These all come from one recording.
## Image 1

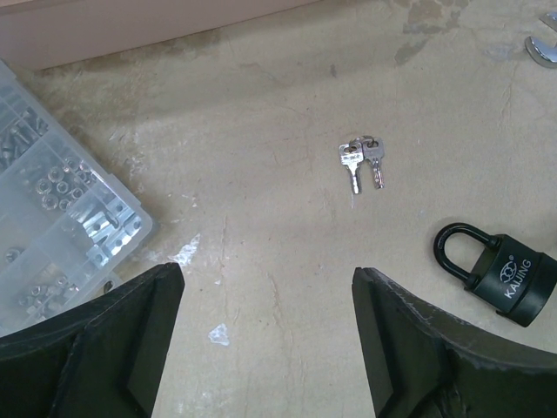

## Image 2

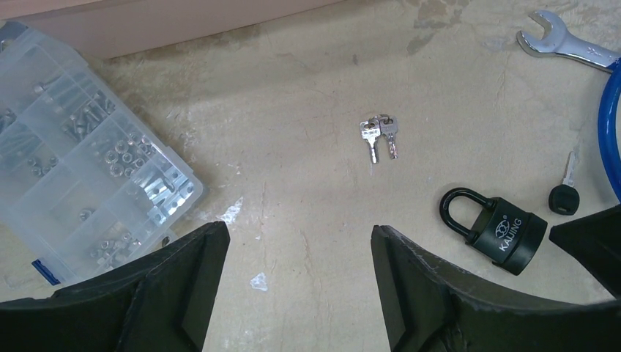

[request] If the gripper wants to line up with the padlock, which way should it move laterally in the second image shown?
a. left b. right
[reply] b. right
